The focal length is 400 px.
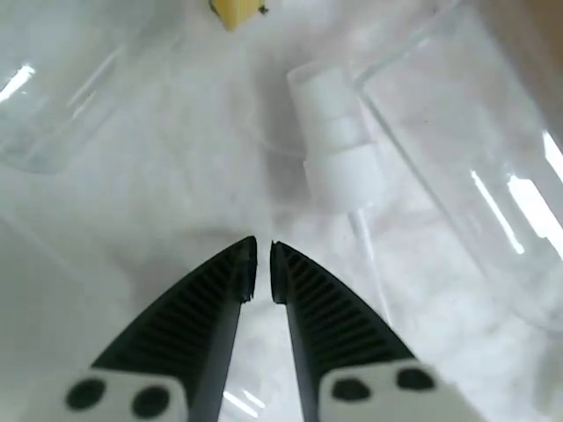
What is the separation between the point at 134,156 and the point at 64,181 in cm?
2.4

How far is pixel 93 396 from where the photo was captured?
0.071m

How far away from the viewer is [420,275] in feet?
0.463

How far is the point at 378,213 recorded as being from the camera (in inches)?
5.41

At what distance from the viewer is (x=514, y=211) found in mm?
141

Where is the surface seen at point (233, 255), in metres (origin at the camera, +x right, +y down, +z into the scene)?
(-0.017, 0.014, 0.122)

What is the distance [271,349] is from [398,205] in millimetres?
68

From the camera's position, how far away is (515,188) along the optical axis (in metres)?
0.140

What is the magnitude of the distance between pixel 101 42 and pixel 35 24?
20mm

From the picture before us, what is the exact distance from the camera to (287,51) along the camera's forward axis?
5.05 inches

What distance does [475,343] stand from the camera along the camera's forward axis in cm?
14.6

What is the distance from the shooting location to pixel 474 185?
5.45 inches

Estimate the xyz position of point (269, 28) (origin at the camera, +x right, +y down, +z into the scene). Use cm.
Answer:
(-0.6, -5.8, 12.7)

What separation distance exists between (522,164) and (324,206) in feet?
0.236
